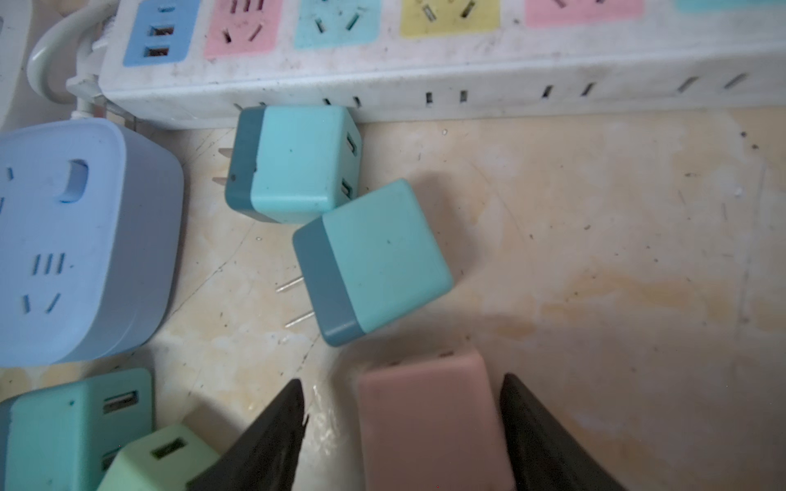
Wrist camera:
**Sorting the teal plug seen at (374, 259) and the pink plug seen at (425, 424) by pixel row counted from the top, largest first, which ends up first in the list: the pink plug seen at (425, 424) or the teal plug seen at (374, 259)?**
The pink plug.

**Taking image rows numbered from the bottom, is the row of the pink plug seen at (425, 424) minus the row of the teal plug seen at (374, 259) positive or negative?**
Negative.

